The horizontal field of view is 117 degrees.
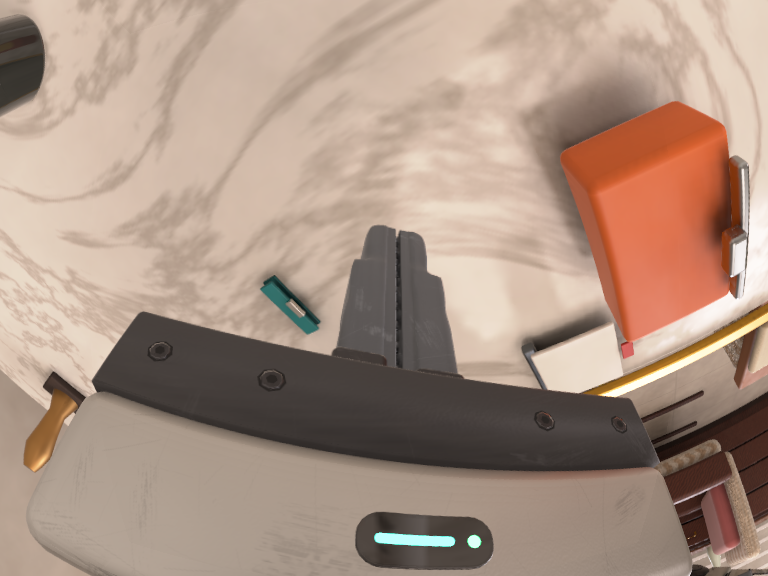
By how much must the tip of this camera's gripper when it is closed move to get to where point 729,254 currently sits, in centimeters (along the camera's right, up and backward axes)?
(17.8, 0.2, 1.4)

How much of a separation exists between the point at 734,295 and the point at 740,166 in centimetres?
9.5

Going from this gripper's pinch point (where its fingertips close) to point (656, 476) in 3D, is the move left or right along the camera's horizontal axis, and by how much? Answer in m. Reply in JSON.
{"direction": "right", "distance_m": 0.052}

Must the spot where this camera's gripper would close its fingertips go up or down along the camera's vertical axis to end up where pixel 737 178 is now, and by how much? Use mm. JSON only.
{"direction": "up", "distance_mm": 38}

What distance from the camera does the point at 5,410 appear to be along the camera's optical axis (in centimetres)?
121.2

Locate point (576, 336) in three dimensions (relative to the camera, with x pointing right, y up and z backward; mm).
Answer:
(166, -42, -293)

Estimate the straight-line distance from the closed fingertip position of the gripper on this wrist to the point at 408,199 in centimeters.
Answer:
10.2

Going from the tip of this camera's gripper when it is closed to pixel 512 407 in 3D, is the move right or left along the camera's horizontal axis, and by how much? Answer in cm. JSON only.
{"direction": "right", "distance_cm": 2.1}

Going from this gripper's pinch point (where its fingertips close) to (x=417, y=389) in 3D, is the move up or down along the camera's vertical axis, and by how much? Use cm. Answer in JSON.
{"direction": "down", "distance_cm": 3.3}

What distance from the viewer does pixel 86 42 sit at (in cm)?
16.7

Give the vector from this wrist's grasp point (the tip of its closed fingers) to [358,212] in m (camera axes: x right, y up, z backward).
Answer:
(-0.021, 0.036, -0.101)

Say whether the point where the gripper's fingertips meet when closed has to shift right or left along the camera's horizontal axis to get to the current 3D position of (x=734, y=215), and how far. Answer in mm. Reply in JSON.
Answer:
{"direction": "right", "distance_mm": 184}

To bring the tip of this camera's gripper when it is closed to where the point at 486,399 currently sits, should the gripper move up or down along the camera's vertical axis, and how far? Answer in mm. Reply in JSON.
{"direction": "down", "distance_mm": 36}

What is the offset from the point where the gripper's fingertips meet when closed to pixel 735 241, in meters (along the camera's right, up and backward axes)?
(0.175, 0.008, 0.021)

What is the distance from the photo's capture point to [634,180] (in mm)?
144

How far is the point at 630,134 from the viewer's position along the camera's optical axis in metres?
0.156

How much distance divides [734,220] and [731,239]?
1.7cm

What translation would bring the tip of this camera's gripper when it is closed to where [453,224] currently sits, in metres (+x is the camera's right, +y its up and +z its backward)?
(0.045, 0.028, -0.101)

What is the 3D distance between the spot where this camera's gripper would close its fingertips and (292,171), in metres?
0.121
